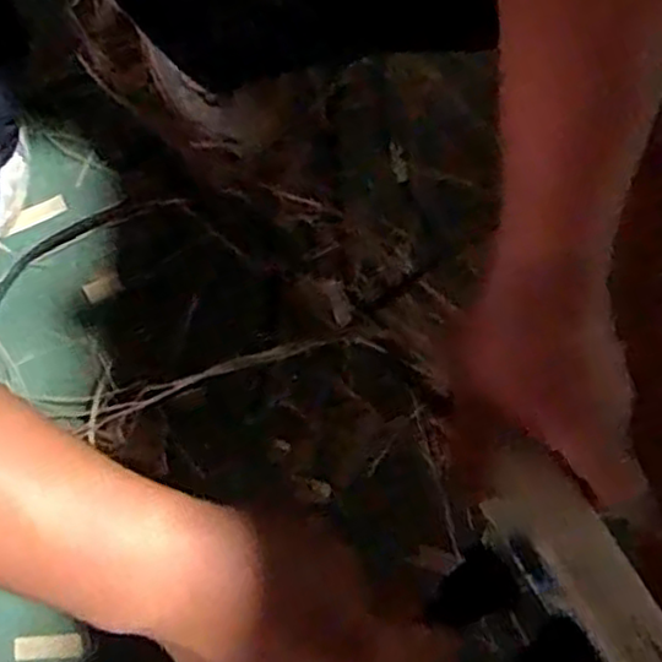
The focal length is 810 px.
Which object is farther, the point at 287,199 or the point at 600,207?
the point at 287,199

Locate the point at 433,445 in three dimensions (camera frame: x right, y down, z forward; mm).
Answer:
(88, 99, 700)

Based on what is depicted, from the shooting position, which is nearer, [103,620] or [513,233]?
[103,620]

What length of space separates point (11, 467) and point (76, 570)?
0.044 metres

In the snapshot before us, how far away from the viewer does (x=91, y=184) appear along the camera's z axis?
753 millimetres

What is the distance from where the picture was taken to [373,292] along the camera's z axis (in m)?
0.720

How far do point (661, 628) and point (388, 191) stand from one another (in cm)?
44.8

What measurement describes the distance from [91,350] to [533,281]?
462 millimetres

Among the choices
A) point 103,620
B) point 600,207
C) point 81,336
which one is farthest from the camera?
point 81,336

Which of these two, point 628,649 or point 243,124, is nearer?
point 628,649

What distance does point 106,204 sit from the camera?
75.2 centimetres

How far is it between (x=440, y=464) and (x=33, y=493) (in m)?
0.465

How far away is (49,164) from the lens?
2.449ft

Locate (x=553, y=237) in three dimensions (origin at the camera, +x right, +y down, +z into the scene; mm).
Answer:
(91, -38, 342)

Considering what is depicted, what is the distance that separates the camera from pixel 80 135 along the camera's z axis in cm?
75.9

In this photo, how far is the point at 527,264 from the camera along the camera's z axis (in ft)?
1.140

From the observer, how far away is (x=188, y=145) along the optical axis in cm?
77.0

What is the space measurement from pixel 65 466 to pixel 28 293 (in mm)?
464

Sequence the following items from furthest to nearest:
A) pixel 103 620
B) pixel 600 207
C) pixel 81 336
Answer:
pixel 81 336
pixel 600 207
pixel 103 620

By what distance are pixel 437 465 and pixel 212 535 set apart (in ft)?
1.371

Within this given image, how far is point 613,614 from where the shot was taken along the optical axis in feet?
1.176

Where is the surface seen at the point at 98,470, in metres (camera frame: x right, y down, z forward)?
(-0.088, 0.053, 0.301)

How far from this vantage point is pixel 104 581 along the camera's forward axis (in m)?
0.287
